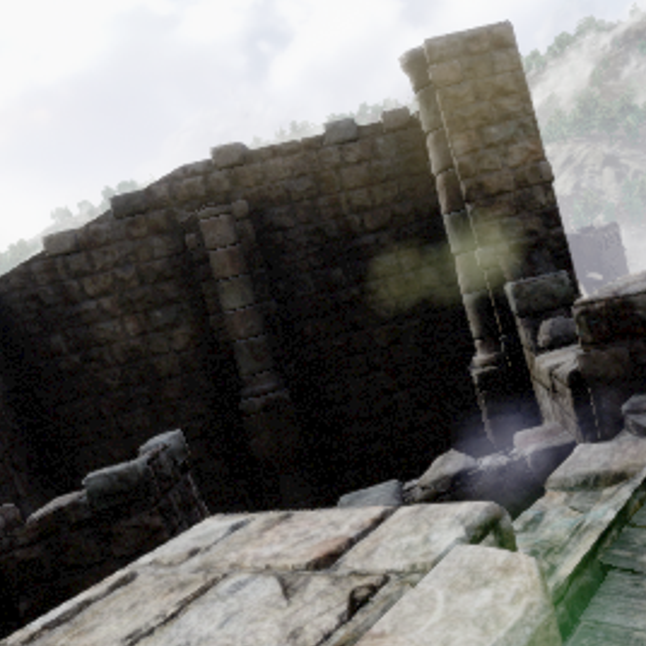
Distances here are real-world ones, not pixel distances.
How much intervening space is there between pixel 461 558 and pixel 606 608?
1.39 m

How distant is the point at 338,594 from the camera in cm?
202

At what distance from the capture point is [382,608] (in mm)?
1856

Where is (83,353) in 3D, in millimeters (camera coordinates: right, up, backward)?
(-4617, -627, -16957)

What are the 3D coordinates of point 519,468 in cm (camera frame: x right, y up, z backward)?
(183, -136, -692)

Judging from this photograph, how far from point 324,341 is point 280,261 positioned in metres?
1.86

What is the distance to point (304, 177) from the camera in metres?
16.3

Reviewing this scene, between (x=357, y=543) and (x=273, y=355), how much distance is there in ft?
45.8

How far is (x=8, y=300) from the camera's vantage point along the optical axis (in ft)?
55.7

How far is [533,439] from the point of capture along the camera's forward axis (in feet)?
23.5

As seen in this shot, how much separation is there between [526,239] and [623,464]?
721 cm

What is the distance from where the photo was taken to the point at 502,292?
437 inches

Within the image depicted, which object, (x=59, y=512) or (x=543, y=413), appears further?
(x=543, y=413)

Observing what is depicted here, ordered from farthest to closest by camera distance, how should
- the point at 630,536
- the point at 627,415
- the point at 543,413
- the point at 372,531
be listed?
1. the point at 543,413
2. the point at 627,415
3. the point at 630,536
4. the point at 372,531

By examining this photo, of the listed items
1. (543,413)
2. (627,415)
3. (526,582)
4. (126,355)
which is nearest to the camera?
(526,582)

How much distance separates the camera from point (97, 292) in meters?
16.8

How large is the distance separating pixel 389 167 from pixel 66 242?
6515 mm

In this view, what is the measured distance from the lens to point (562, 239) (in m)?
10.9

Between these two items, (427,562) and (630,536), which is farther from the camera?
(630,536)

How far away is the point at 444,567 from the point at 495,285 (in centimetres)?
947

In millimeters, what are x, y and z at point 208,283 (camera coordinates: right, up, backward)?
(-2135, 782, -16330)

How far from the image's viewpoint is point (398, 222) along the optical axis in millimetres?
16167
